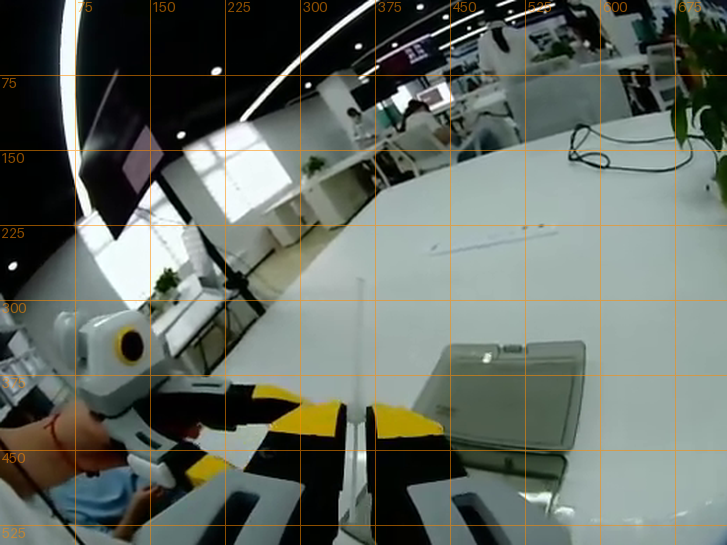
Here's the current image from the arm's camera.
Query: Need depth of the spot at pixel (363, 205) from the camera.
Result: Approximately 4.3 m
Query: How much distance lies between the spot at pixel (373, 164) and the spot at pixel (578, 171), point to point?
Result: Approximately 3.6 m
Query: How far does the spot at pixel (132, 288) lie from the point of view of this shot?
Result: Approximately 3.6 m
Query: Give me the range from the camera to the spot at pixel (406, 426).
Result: Approximately 0.1 m
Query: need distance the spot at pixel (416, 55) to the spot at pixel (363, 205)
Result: Approximately 2.5 m
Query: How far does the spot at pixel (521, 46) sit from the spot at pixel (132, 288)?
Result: Approximately 5.5 m
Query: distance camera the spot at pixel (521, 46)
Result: Approximately 1.4 m
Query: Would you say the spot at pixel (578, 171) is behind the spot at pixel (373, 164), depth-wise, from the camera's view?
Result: Nope
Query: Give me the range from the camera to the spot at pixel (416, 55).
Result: Approximately 2.1 m
